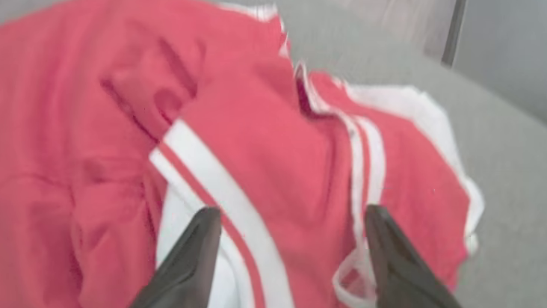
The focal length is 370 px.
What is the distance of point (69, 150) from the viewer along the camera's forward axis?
0.175 metres

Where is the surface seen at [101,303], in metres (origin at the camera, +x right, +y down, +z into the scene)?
(-0.068, 0.059, 0.142)

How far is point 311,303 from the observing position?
11.2cm

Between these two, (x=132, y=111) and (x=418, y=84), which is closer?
(x=132, y=111)

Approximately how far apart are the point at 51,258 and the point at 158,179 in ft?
0.199

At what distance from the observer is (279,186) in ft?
0.434

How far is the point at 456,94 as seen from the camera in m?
0.340

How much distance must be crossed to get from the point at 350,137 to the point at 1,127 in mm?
167

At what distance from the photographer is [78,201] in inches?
6.42

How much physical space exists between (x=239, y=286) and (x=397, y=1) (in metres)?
1.185

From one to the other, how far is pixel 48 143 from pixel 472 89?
356mm

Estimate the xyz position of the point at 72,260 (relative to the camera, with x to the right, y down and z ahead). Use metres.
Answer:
(-0.088, 0.047, 0.159)

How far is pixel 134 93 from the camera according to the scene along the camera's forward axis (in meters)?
0.183

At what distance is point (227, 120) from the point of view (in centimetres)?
14.7

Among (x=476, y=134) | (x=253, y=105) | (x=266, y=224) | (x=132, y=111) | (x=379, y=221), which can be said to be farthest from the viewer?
(x=476, y=134)

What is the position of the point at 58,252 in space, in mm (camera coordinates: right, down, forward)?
(-94, 43, 159)

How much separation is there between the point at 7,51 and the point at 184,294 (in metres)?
0.202

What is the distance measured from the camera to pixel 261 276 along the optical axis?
0.117 meters

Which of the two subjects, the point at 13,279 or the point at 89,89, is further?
the point at 89,89

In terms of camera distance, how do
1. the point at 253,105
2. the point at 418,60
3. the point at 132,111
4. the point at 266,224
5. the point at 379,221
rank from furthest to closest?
1. the point at 418,60
2. the point at 132,111
3. the point at 253,105
4. the point at 266,224
5. the point at 379,221

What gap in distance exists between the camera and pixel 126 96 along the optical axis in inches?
7.29

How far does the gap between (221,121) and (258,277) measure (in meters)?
0.063

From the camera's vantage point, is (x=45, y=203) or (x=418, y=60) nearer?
(x=45, y=203)
